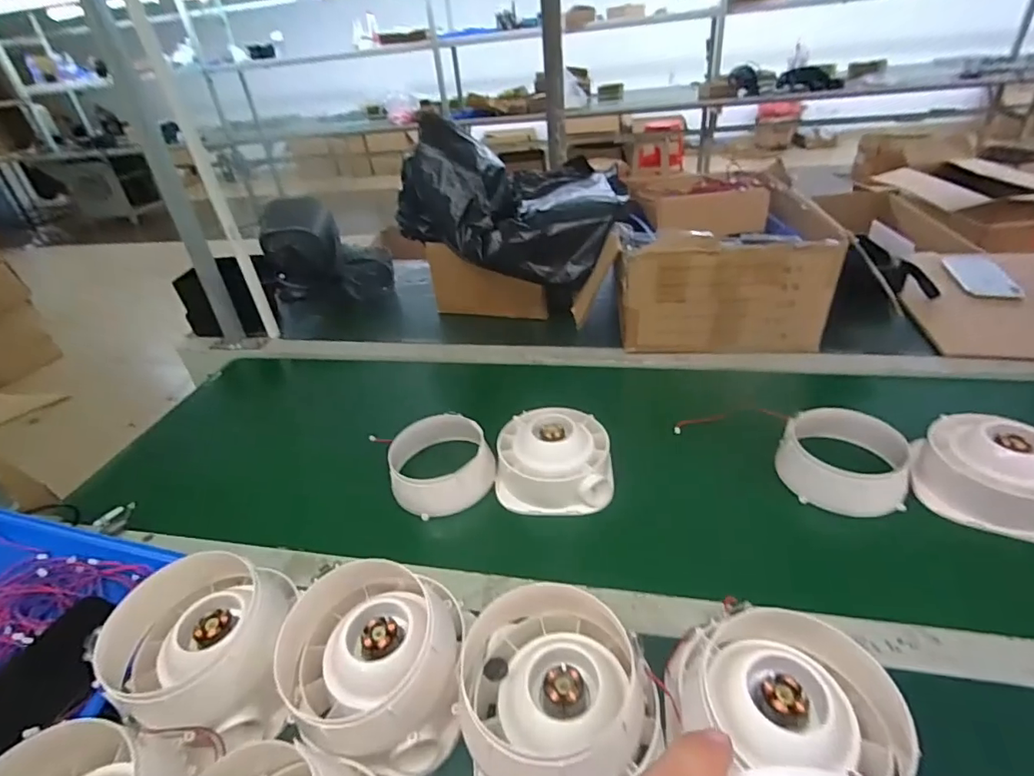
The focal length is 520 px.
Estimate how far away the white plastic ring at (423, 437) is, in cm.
60.9
